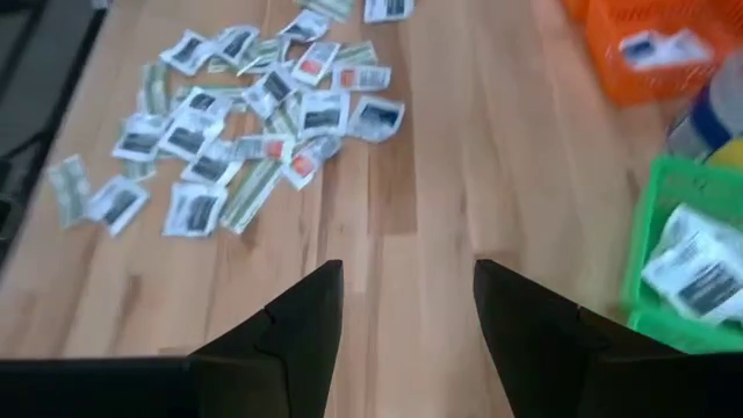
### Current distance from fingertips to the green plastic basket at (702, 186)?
Estimated at 27.3 cm.

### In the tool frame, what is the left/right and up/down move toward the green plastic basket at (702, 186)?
Move 22.2 cm right and 2.3 cm down.

